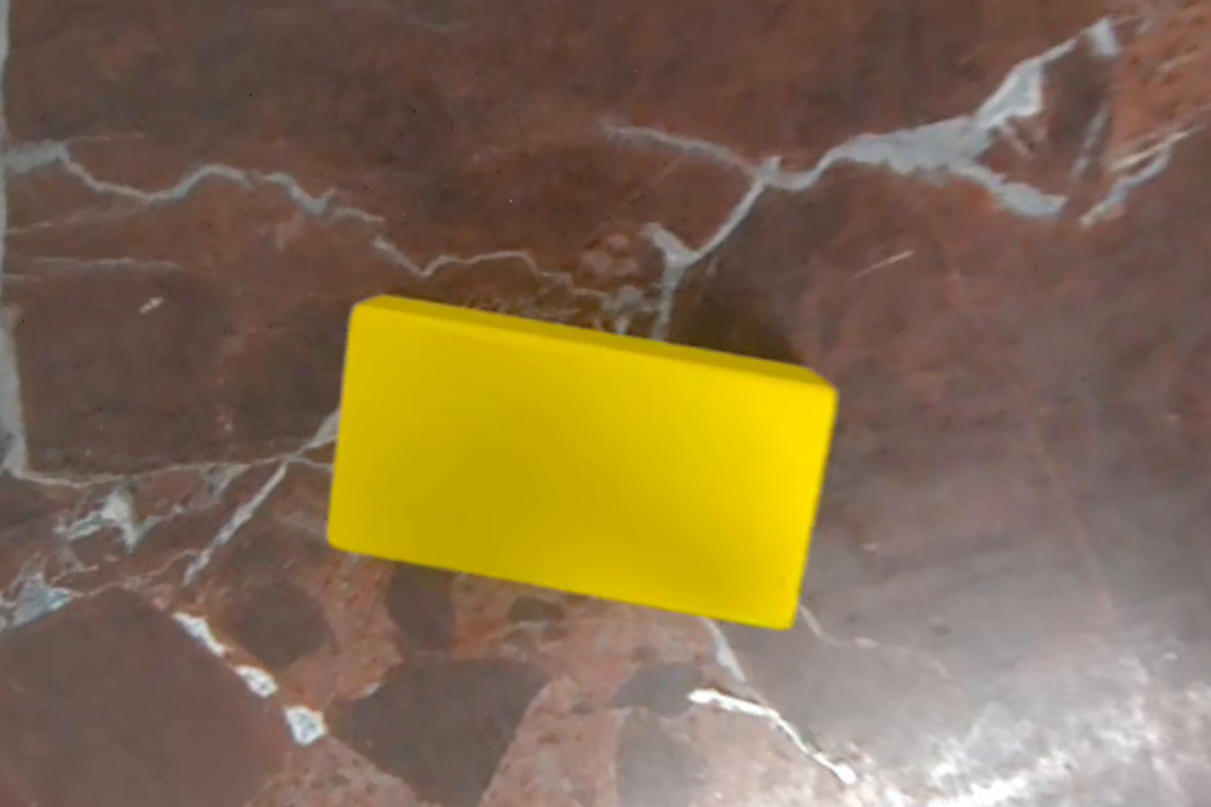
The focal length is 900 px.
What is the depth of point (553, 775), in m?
0.13
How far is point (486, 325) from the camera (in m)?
0.11
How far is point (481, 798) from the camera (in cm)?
13.5
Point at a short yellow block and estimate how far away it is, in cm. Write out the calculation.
Position in the image: (556, 457)
Edges: (340, 419), (816, 502)
Span in the image = √((816 - 340)² + (502 - 419)²) = 483 px
Real span ≈ 6.0 cm
Depth = focal length × real span / span in the image = 900 × 6.0 / 483 = 11.2 cm
